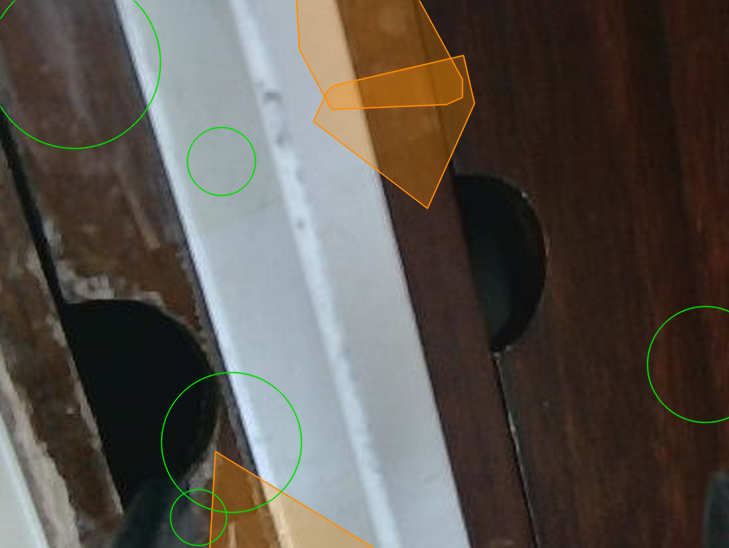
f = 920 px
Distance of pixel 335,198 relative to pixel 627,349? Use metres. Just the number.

0.106

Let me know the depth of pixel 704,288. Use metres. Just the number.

0.220

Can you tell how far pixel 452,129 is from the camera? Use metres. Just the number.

0.185

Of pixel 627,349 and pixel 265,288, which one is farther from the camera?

pixel 627,349

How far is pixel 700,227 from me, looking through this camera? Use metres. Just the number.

0.218

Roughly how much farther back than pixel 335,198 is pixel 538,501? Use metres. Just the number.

0.071

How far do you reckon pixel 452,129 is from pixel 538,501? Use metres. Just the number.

0.085

